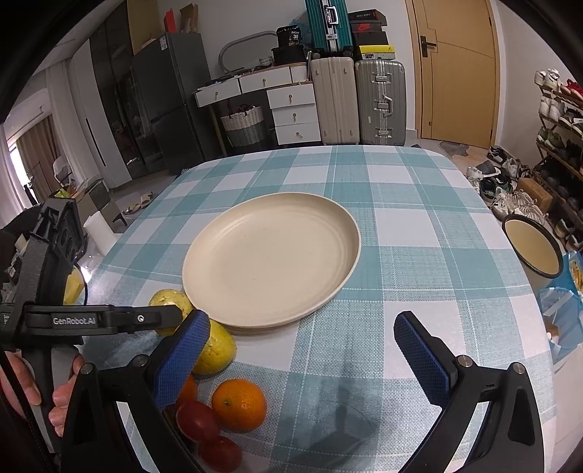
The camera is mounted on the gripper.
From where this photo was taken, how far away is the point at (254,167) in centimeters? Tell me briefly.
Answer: I'd say 48.2 centimeters.
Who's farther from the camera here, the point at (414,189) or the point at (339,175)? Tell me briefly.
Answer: The point at (339,175) lies farther out.
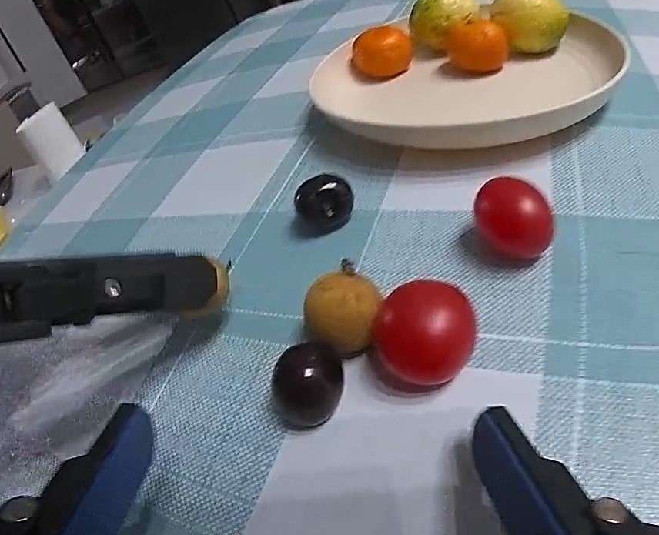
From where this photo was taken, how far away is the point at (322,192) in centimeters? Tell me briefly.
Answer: I'd say 21.0 centimeters.
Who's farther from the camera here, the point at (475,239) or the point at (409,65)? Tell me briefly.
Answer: The point at (409,65) lies farther out.
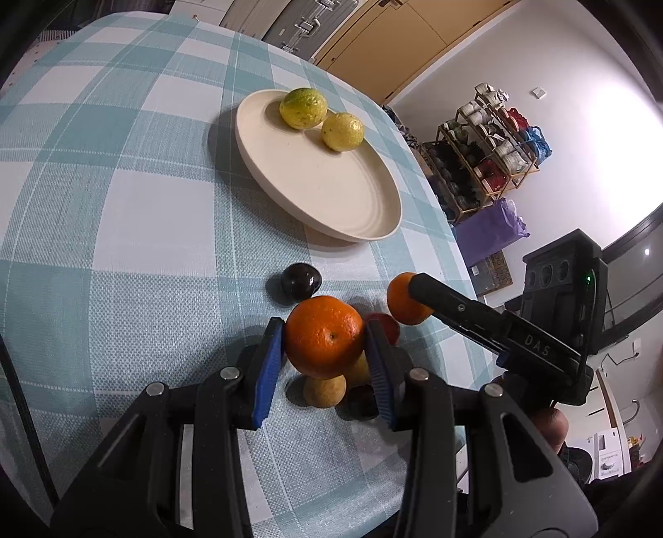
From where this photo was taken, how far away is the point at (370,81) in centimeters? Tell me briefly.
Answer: I'd say 212.5 centimeters.
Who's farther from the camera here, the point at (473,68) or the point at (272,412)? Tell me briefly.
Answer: The point at (473,68) lies farther out.
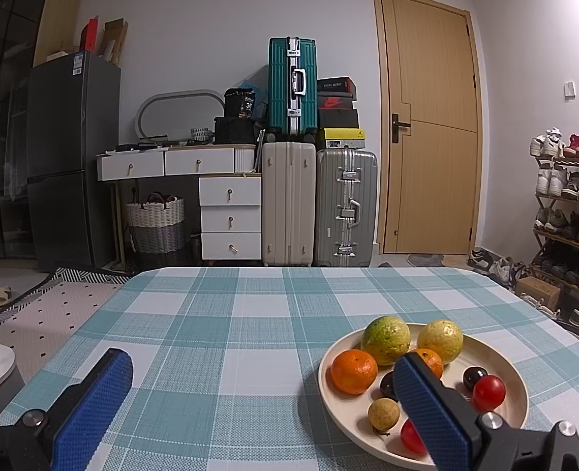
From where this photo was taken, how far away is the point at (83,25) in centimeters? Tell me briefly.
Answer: I'd say 181.6 centimeters.
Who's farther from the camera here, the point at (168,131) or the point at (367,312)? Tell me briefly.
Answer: The point at (168,131) lies farther out.
